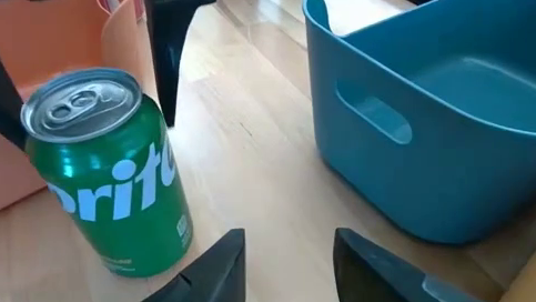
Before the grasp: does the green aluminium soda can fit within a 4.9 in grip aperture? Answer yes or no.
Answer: yes
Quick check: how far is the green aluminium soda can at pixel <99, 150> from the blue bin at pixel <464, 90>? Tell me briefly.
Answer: 13.9 in
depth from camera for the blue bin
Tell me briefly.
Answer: It's roughly 14.1 in from the lens.
